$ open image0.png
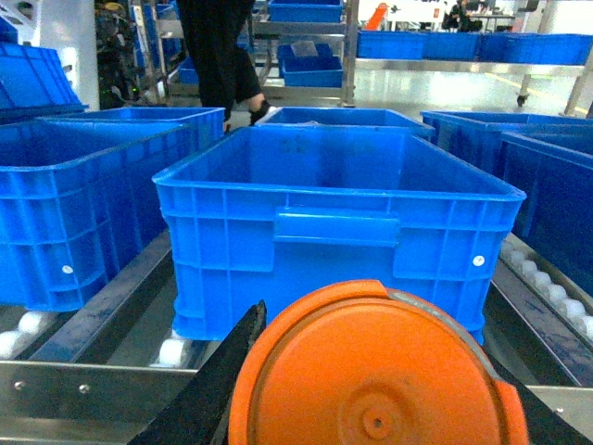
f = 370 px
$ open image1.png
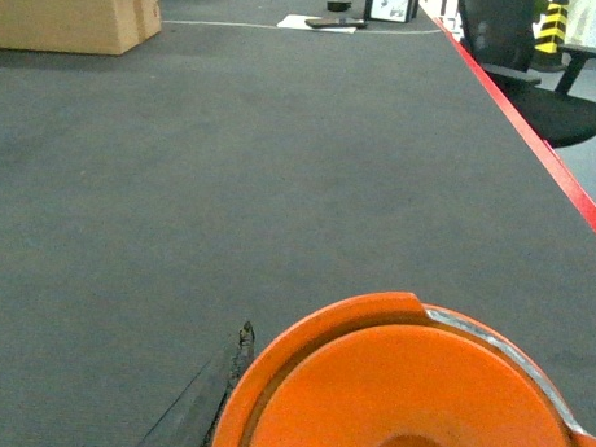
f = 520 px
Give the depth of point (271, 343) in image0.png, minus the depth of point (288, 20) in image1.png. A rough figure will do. -141 centimetres
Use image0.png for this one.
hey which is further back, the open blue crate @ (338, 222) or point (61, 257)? point (61, 257)
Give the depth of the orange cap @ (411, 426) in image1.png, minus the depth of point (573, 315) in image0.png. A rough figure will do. -35 centimetres
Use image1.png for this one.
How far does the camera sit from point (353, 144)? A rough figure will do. around 78 centimetres
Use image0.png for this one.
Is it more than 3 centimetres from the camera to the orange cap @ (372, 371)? yep
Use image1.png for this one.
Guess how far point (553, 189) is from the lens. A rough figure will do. around 68 centimetres
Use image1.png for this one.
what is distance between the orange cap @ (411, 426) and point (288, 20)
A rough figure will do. around 154 centimetres
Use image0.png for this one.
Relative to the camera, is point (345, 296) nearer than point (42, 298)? yep
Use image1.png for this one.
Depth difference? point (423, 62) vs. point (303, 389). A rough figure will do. around 109 centimetres
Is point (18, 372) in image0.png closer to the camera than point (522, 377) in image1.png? nope
